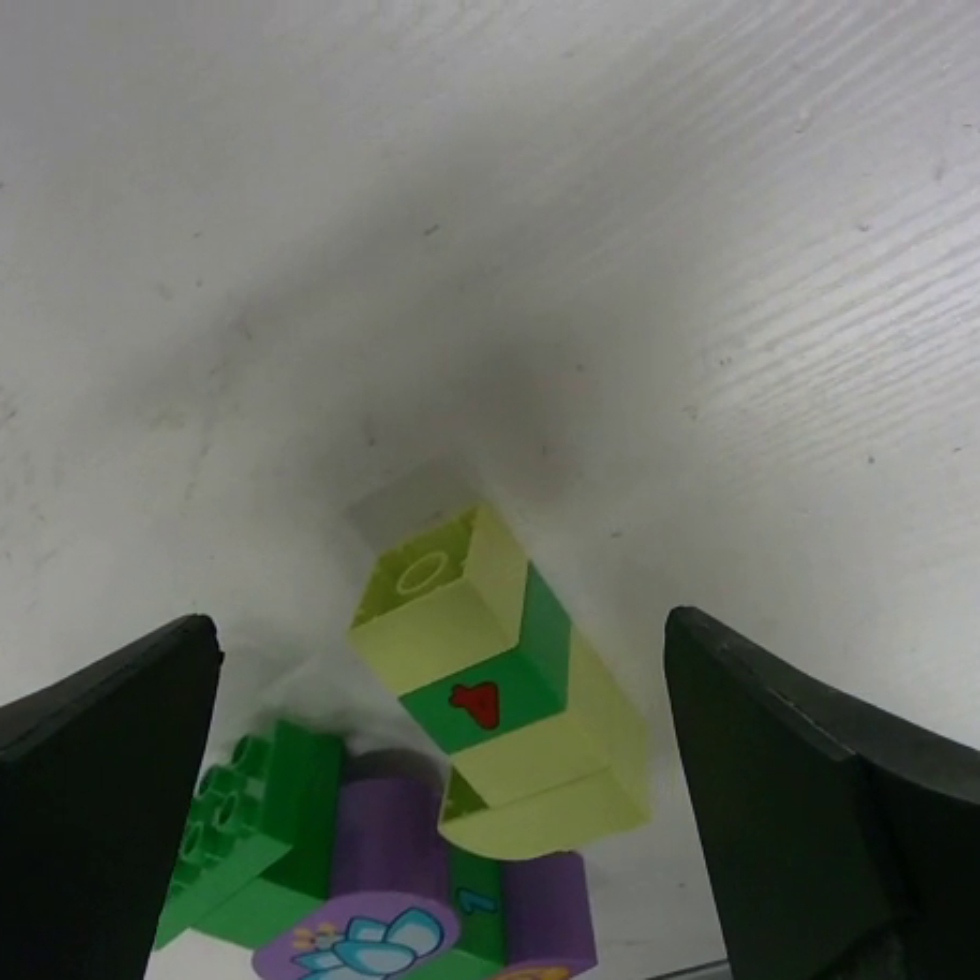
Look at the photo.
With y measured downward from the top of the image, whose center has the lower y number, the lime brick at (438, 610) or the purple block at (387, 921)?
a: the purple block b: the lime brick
b
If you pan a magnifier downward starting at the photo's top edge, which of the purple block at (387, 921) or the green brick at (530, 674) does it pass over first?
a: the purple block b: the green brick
b
